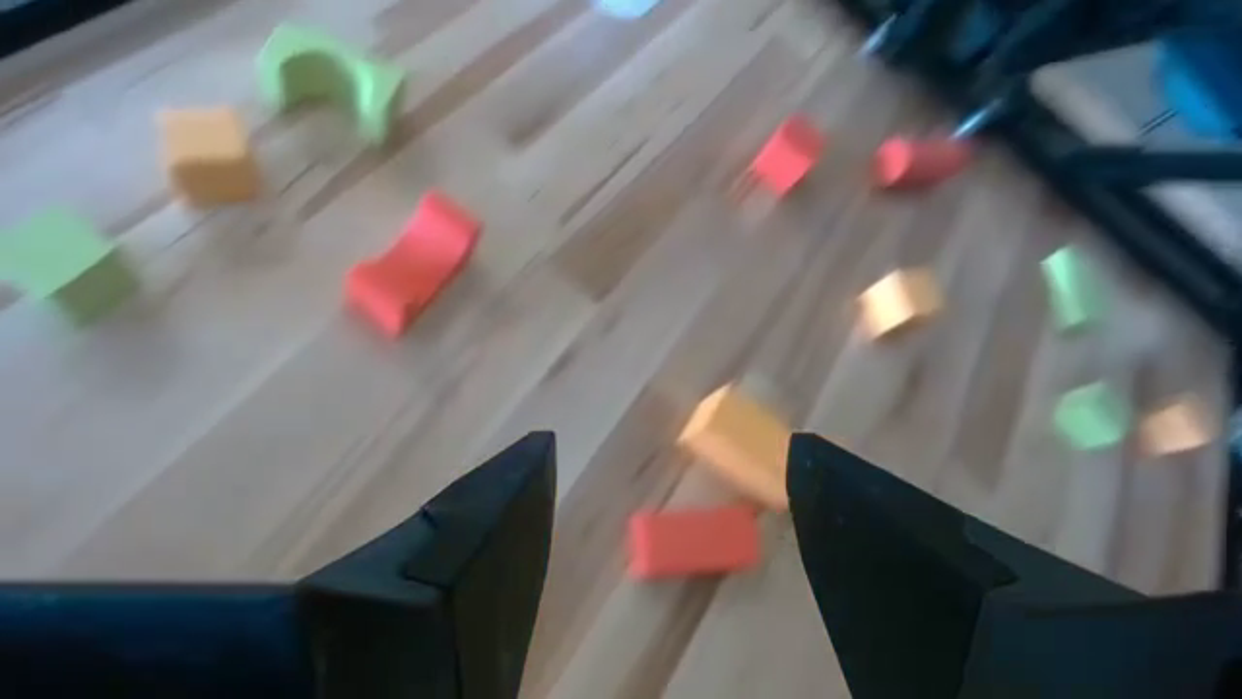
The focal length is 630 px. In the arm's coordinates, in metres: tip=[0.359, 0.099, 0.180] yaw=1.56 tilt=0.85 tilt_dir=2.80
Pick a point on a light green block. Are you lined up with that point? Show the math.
Light green block: at (313, 68)
Spot straight below the gripper: (497, 575)
Gap right in the image ≈ -0.116 m
Gap up in the image ≈ 0.229 m
Image right, in the arm's axes = (cos(yaw), sin(yaw)) = (cos(1.56), sin(1.56)) = (0.011, 1.000)
Image up, in the arm's axes = (-sin(yaw), cos(yaw)) = (-1.000, 0.011)
Move = gap right × image right + gap up × image up = -0.116 × (0.011, 1.000) + 0.229 × (-1.000, 0.011) = (-0.230, -0.113) m
Goal = tip + move = (0.359, 0.099) + (-0.230, -0.113) = (0.129, -0.014) m
Distance to move = √((-0.230)² + (-0.113)²) = 0.256 m
Lined up (within 0.02 m)? 0.256 ≥ 0.02, so no
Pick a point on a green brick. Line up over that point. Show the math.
Green brick: at (63, 263)
Spot straight below the gripper: (497, 575)
Gap right in the image ≈ -0.176 m
Gap up in the image ≈ 0.100 m
Image right, in the arm's axes = (cos(yaw), sin(yaw)) = (cos(1.56), sin(1.56)) = (0.011, 1.000)
Image up, in the arm's axes = (-sin(yaw), cos(yaw)) = (-1.000, 0.011)
Move = gap right × image right + gap up × image up = -0.176 × (0.011, 1.000) + 0.100 × (-1.000, 0.011) = (-0.102, -0.175) m
Goal = tip + move = (0.359, 0.099) + (-0.102, -0.175) = (0.257, -0.076) m
Distance to move = √((-0.102)² + (-0.175)²) = 0.203 m
Lined up before the move (within 0.02 m)? 0.203 ≥ 0.02, so no
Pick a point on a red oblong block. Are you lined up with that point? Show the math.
Red oblong block: at (691, 542)
Spot straight below the gripper: (497, 575)
Gap right in the image ≈ 0.088 m
Gap up in the image ≈ 0.017 m
Image right, in the arm's axes = (cos(yaw), sin(yaw)) = (cos(1.56), sin(1.56)) = (0.011, 1.000)
Image up, in the arm's axes = (-sin(yaw), cos(yaw)) = (-1.000, 0.011)
Move = gap right × image right + gap up × image up = 0.088 × (0.011, 1.000) + 0.017 × (-1.000, 0.011) = (-0.016, 0.088) m
Goal = tip + move = (0.359, 0.099) + (-0.016, 0.088) = (0.343, 0.187) m
Distance to move = √((-0.016)² + 0.088²) = 0.089 m
Lined up (within 0.02 m)? 0.089 ≥ 0.02, so no
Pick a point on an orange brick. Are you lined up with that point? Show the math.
Orange brick: at (208, 156)
Spot straight below the gripper: (497, 575)
Gap right in the image ≈ -0.143 m
Gap up in the image ≈ 0.159 m
Image right, in the arm's axes = (cos(yaw), sin(yaw)) = (cos(1.56), sin(1.56)) = (0.011, 1.000)
Image up, in the arm's axes = (-sin(yaw), cos(yaw)) = (-1.000, 0.011)
Move = gap right × image right + gap up × image up = -0.143 × (0.011, 1.000) + 0.159 × (-1.000, 0.011) = (-0.161, -0.141) m
Goal = tip + move = (0.359, 0.099) + (-0.161, -0.141) = (0.198, -0.042) m
Distance to move = √((-0.161)² + (-0.141)²) = 0.214 m
Lined up (within 0.02 m)? 0.214 ≥ 0.02, so no
